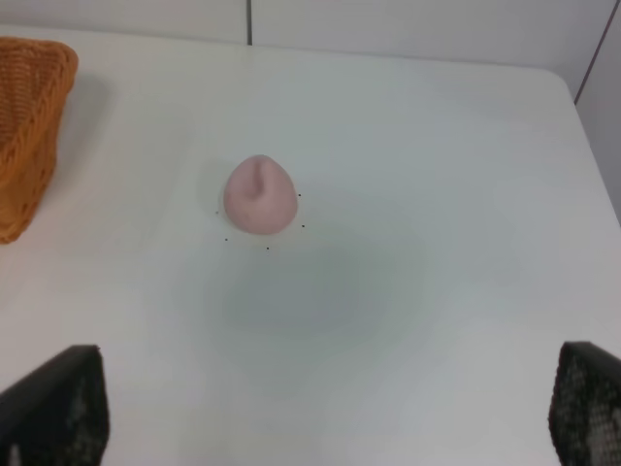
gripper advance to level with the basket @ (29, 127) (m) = 0.353
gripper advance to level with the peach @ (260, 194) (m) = 0.366
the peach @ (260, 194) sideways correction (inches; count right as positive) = -1.4
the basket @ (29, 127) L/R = left
